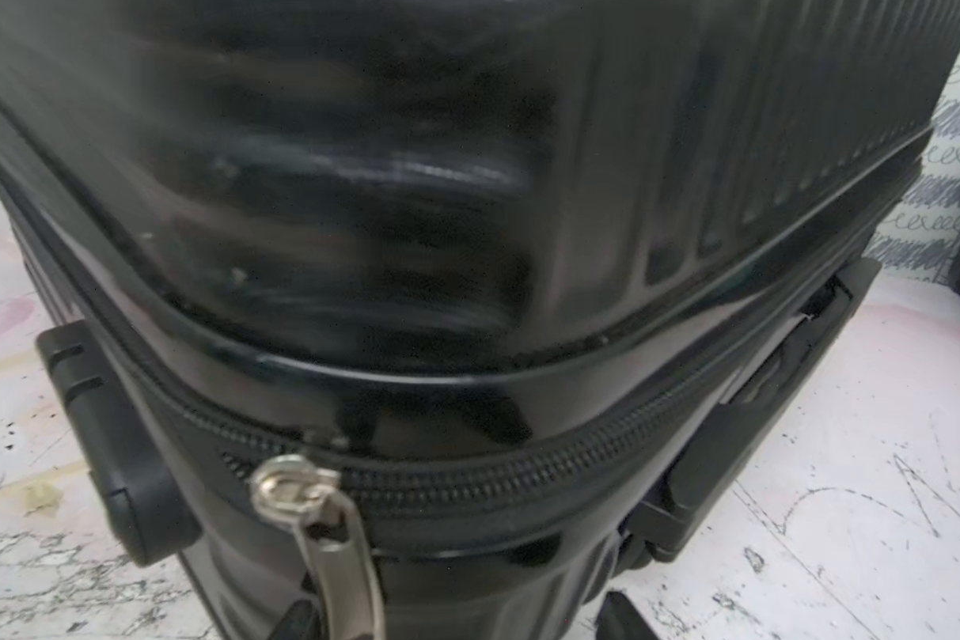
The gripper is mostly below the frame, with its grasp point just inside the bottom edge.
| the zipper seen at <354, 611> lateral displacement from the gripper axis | left by 1.6 cm |
